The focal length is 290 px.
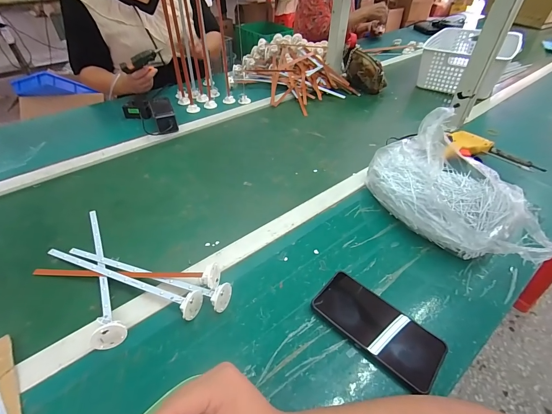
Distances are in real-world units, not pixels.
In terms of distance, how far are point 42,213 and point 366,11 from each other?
1.616 meters

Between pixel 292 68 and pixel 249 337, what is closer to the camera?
pixel 249 337

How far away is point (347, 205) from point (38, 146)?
0.757 meters

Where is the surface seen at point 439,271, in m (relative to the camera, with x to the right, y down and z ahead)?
(0.259, 0.102, 0.460)

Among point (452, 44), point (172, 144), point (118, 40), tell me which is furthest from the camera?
point (452, 44)

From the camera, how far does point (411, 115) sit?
88.0 cm

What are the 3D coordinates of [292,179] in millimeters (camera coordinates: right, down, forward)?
(35, -61, 634)

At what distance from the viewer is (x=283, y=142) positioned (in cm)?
74.1

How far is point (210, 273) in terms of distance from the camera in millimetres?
409

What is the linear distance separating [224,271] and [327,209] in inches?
8.92

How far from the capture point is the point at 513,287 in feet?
1.438

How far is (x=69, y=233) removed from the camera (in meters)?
0.510

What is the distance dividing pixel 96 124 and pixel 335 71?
786 millimetres

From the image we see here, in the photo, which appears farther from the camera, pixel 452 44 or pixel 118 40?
pixel 452 44

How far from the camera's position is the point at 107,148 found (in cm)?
70.5

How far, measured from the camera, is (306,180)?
2.059 ft

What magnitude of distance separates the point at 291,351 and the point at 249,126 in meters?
0.592

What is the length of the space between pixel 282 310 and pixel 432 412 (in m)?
0.197

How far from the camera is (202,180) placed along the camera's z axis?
63.5 centimetres

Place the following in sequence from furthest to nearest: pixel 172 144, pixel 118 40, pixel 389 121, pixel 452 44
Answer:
pixel 452 44 → pixel 118 40 → pixel 389 121 → pixel 172 144

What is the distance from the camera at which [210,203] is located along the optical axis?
1.900ft

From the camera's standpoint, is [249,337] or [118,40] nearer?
[249,337]

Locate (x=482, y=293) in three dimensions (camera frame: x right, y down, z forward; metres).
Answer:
(0.304, 0.128, 0.428)
